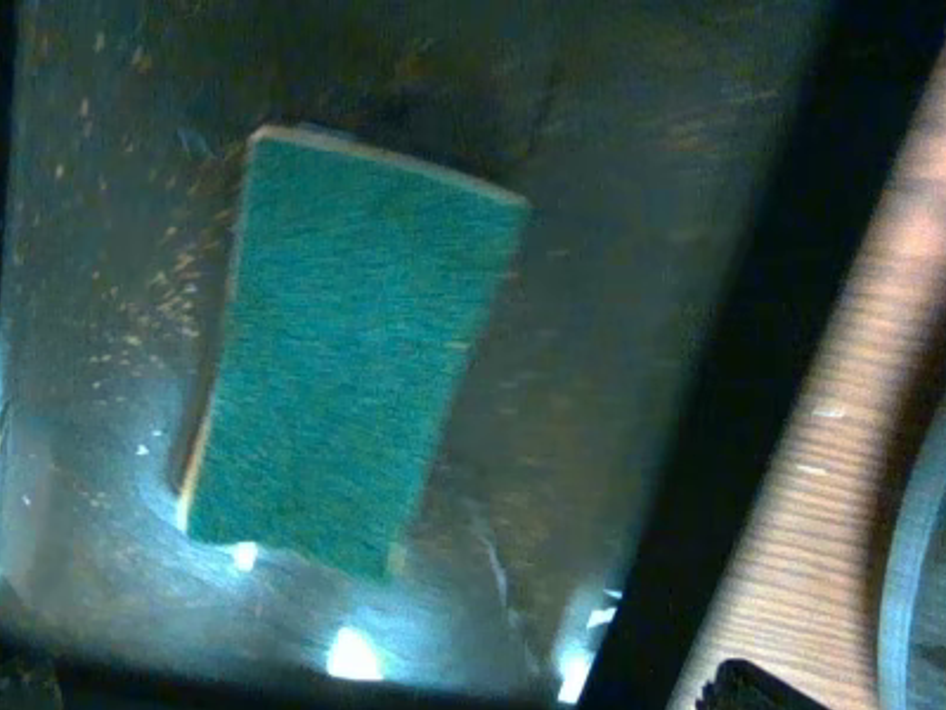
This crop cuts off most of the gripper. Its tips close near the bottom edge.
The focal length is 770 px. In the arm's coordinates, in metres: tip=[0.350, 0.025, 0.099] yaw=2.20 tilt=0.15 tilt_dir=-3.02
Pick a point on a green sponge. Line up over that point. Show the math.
Green sponge: pixel (346, 351)
Spot straight below the gripper: (352, 471)
Offset right in the image ~ -0.001 m
Offset up in the image ~ 0.027 m
Image right, in the arm's axes = (cos(yaw), sin(yaw)) = (cos(2.20), sin(2.20)) = (-0.589, 0.808)
Image up, in the arm's axes = (-sin(yaw), cos(yaw)) = (-0.808, -0.589)
Move = offset right * image right + offset up * image up = -0.001 * (-0.589, 0.808) + 0.027 * (-0.808, -0.589) = (-0.021, -0.017) m
Goal = tip + move = (0.350, 0.025) + (-0.021, -0.017) = (0.329, 0.008) m
Length of the move = sqrt((-0.021)**2 + (-0.017)**2) = 0.027 m
Already lined up (within 0.02 m)? 0.027 >= 0.02, so no
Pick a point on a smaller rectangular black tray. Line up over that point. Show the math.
Smaller rectangular black tray: pixel (731, 356)
Spot straight below the gripper: (352, 471)
Offset right in the image ~ 0.092 m
Offset up in the image ~ 0.021 m
Image right, in the arm's axes = (cos(yaw), sin(yaw)) = (cos(2.20), sin(2.20)) = (-0.589, 0.808)
Image up, in the arm's axes = (-sin(yaw), cos(yaw)) = (-0.808, -0.589)
Move = offset right * image right + offset up * image up = 0.092 * (-0.589, 0.808) + 0.021 * (-0.808, -0.589) = (-0.071, 0.062) m
Goal = tip + move = (0.350, 0.025) + (-0.071, 0.062) = (0.279, 0.087) m
Length of the move = sqrt((-0.071)**2 + 0.062**2) = 0.094 m
Already lined up (within 0.02 m)? 0.094 >= 0.02, so no
